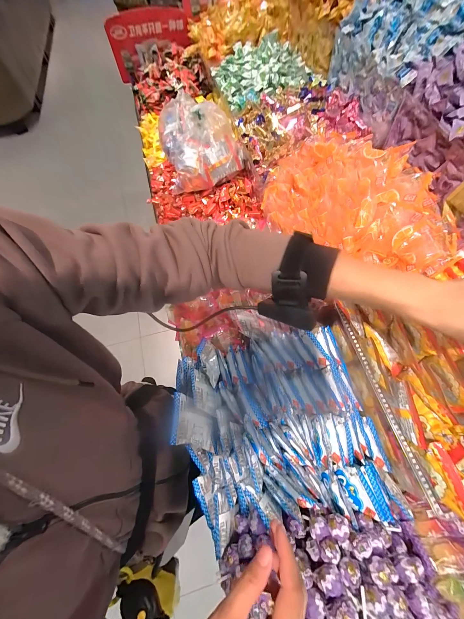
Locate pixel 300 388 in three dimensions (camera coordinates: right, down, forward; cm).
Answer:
(11.4, 13.2, 39.5)

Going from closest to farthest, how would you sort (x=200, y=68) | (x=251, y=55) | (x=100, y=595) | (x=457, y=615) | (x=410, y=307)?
(x=410, y=307), (x=100, y=595), (x=457, y=615), (x=251, y=55), (x=200, y=68)

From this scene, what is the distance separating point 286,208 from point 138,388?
43.3cm

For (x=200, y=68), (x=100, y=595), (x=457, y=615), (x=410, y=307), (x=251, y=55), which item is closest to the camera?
(x=410, y=307)

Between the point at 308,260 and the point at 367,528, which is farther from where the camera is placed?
the point at 367,528

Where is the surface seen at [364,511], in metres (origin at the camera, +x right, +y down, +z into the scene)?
(0.190, 0.291, 0.333)

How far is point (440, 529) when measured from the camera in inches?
13.05

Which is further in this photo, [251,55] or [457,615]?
[251,55]

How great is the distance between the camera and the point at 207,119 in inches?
22.14

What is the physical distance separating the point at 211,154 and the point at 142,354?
1.297m

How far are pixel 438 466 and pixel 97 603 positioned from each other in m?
0.389

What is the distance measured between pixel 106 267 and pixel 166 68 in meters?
0.978

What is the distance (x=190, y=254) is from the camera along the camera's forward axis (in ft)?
0.829

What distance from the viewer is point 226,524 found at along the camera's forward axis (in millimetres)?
341

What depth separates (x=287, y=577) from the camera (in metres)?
0.178

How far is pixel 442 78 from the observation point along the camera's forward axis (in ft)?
1.313

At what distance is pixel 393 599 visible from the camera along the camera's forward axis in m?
0.260

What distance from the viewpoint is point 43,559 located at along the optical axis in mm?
185

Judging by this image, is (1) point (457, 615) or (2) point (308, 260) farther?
(1) point (457, 615)

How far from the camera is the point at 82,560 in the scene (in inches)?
8.74

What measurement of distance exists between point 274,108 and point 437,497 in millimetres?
795

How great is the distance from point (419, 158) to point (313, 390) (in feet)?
1.476

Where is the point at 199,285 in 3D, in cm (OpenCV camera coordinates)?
(-3.4, -2.5, 26.8)
